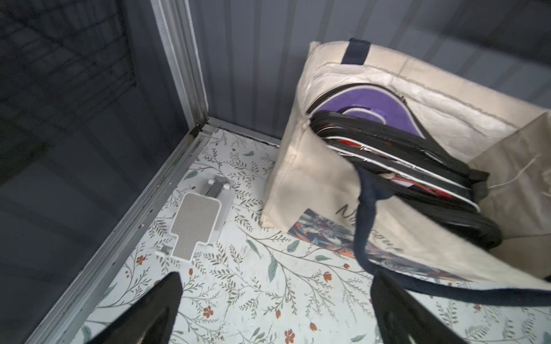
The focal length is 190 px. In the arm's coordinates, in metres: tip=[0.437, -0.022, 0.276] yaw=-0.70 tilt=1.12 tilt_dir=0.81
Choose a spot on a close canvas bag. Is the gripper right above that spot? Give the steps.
Close canvas bag: pixel (469, 116)
Going straight down, the gripper lands at: (254, 311)
Offset right in the picture ≈ 0.276 m
Offset up in the picture ≈ 0.199 m
Picture right, in the arm's axes = (cos(yaw), sin(yaw)) = (cos(-0.70), sin(-0.70)) = (0.765, -0.644)
Picture up, in the arm's axes = (-sin(yaw), cos(yaw)) = (0.644, 0.765)
Move = offset right × picture right + offset up × picture up = 0.276 × (0.765, -0.644) + 0.199 × (0.644, 0.765) = (0.339, -0.026) m
Target = tip + move = (0.437, -0.022) + (0.339, -0.026) = (0.776, -0.048) m
Distance to move = √(0.339² + (-0.026)²) = 0.340 m
Lined up (within 0.02 m)? 0.340 ≥ 0.02, so no
